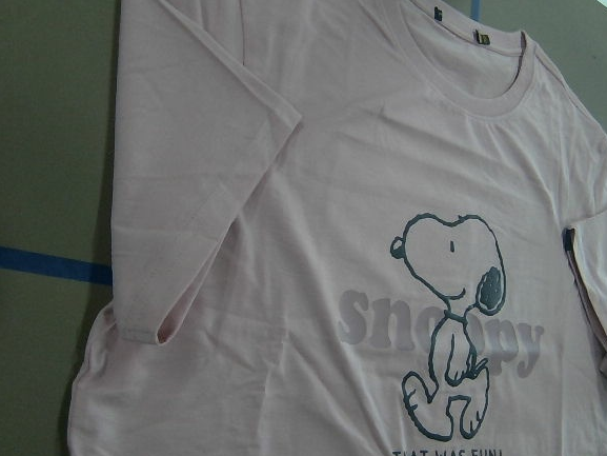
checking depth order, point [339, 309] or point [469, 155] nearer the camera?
point [339, 309]

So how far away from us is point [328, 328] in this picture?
31.4 cm

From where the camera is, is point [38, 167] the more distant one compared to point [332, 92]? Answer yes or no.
no

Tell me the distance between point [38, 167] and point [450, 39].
33.3 cm

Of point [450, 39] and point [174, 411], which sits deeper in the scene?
point [450, 39]

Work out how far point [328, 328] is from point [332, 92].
16.3 cm

